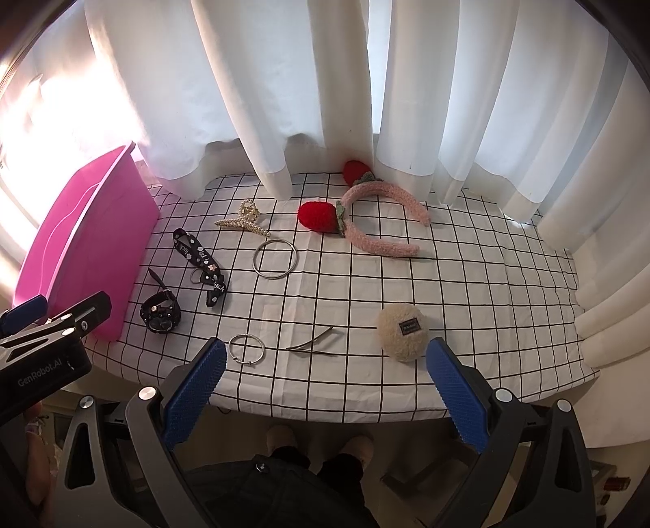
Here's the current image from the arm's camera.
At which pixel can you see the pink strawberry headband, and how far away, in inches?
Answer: <379, 245>, 15 inches
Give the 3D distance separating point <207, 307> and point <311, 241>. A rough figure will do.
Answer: about 8 inches
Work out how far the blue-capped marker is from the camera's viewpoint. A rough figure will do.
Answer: not in this picture
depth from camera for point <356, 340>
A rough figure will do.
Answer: about 13 inches
